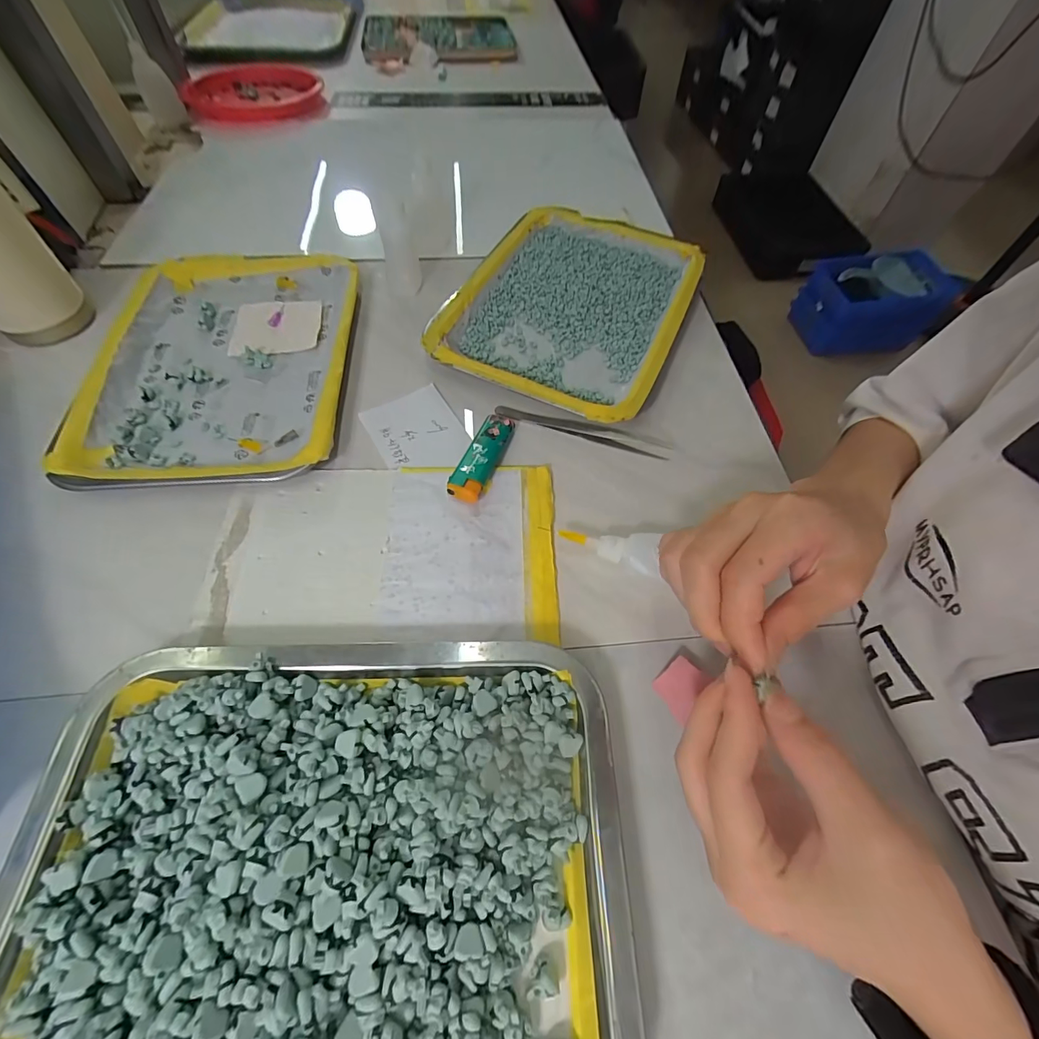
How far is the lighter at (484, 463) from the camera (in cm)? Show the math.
Edge pixels: (507, 418), (457, 499)
Actual size across the view ≈ 6.8 cm
Size in the image = √((507 − 457)² + (499 − 418)²) = 95 px
Focal length ≈ 460 px
Distance from the camera = focal length × actual size / size in the image = 460 × 6.8 / 95 = 32.9 cm
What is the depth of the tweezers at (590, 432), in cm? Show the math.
Edge pixels: (494, 410), (662, 454)
Actual size across the view ≈ 13.3 cm
Size in the image = √((662 − 494)² + (454 − 410)²) = 174 px
Distance from the camera = focal length × actual size / size in the image = 460 × 13.3 / 174 = 35.2 cm
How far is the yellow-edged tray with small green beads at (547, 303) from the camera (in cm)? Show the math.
Edge pixels: (441, 304), (654, 385)
Actual size across the view ≈ 20.6 cm
Size in the image = √((654 − 441)² + (385 − 304)²) = 228 px
Distance from the camera = focal length × actual size / size in the image = 460 × 20.6 / 228 = 41.6 cm
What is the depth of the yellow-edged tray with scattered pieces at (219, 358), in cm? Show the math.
Edge pixels: (50, 439), (336, 437)
Actual size across the view ≈ 22.9 cm
Size in the image = √((336 − 50)² + (439 − 437)²) = 286 px
Distance from the camera = focal length × actual size / size in the image = 460 × 22.9 / 286 = 36.8 cm
